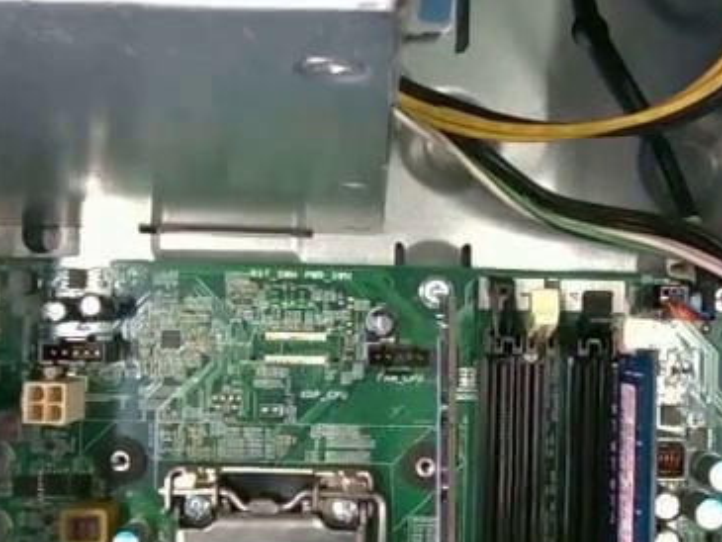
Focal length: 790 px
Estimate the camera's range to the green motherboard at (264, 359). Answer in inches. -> 7.7 inches
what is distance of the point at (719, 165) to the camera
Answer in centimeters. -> 20.9 centimeters
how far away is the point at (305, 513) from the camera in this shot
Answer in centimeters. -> 19.0 centimeters
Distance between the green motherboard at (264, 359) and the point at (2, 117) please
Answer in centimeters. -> 11.3 centimeters
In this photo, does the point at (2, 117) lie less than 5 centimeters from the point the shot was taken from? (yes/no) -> no
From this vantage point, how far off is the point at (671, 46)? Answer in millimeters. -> 211 millimeters
